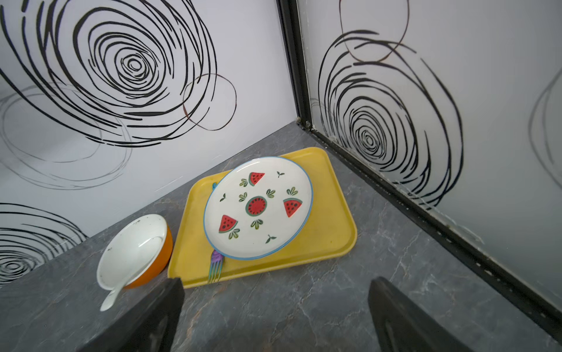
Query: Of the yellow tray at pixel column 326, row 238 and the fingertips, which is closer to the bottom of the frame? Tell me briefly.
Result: The fingertips are closer to the bottom edge than the yellow tray at pixel column 326, row 238.
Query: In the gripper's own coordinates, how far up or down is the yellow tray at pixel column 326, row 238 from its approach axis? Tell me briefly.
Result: It's 12.4 cm down.
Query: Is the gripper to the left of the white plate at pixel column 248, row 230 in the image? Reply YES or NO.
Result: NO
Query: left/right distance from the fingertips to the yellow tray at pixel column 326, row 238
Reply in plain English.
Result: 7.6 cm to the right to line up with the yellow tray.
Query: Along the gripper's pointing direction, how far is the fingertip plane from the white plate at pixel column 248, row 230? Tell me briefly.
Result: Around 19.8 cm forward.
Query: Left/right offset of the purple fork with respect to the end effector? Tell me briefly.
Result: 9.6 cm to the left or so.
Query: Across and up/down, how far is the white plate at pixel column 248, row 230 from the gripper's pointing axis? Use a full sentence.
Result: The gripper should go 4.7 cm to the left and 13.9 cm down.
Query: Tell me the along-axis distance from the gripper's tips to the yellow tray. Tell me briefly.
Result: About 16.4 cm along the axis.
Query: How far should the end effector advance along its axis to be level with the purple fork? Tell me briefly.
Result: 16.8 cm forward.
